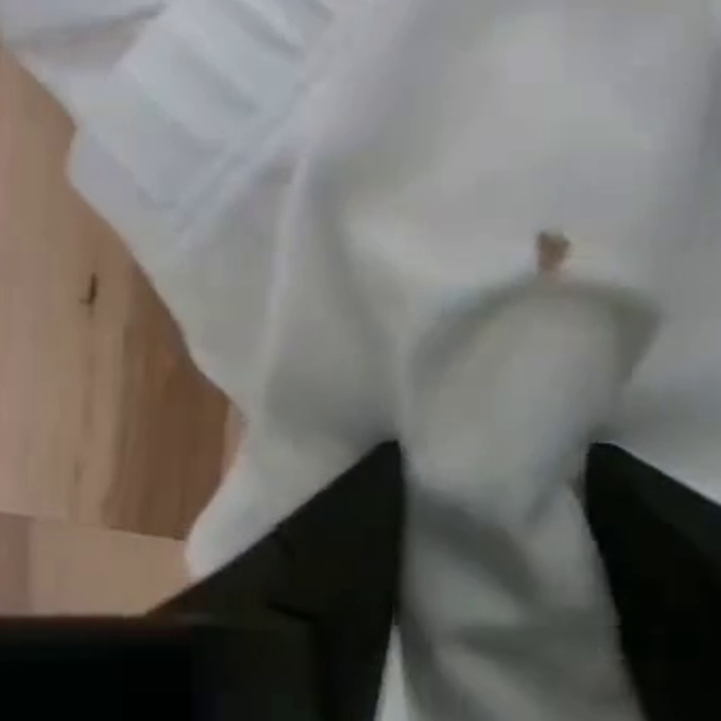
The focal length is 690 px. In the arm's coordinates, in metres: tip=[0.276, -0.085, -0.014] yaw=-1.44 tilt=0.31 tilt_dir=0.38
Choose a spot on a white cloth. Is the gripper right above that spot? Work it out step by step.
White cloth: at (346, 132)
Going straight down, the gripper lands at: (497, 488)
Offset right in the picture ≈ -0.021 m
Offset up in the picture ≈ 0.052 m
Picture right, in the arm's axes = (cos(yaw), sin(yaw)) = (cos(-1.44), sin(-1.44)) = (0.130, -0.991)
Picture up, in the arm's axes = (-sin(yaw), cos(yaw)) = (0.991, 0.130)
Move = offset right × picture right + offset up × picture up = -0.021 × (0.130, -0.991) + 0.052 × (0.991, 0.130) = (0.049, 0.028) m
Goal = tip + move = (0.276, -0.085) + (0.049, 0.028) = (0.325, -0.057) m
Distance to move = √(0.049² + 0.028²) = 0.056 m
Lined up (within 0.02 m)? 0.056 ≥ 0.02, so no
